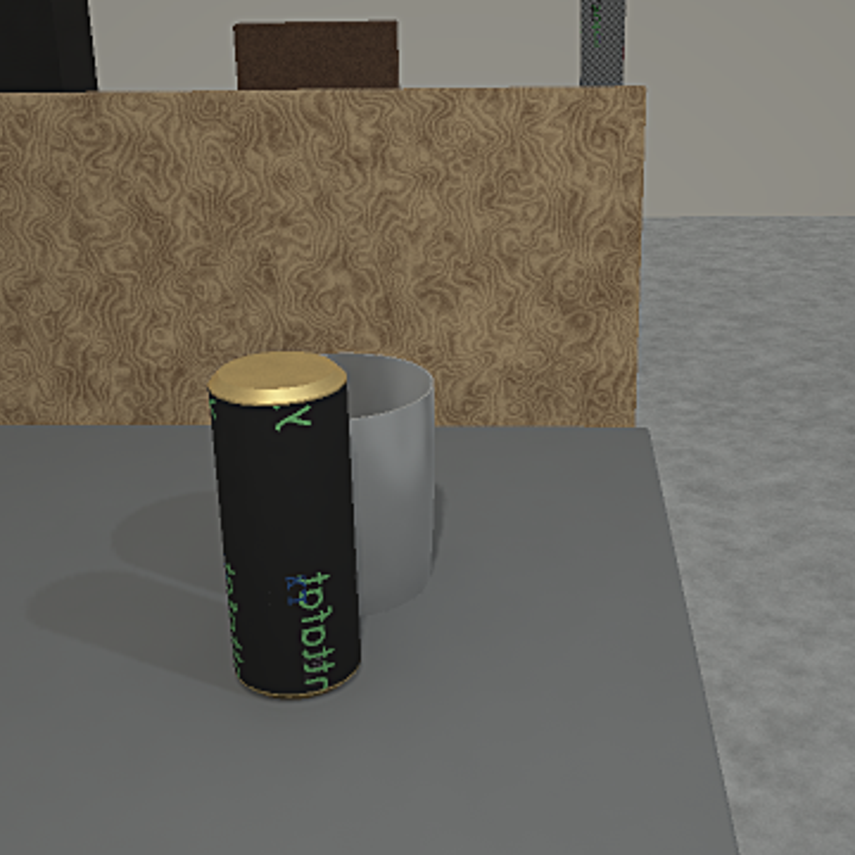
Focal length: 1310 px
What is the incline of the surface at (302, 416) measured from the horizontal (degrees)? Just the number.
90
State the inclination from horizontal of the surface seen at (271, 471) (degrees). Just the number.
90
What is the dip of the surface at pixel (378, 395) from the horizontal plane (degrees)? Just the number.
89
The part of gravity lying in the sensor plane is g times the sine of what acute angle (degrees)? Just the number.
68
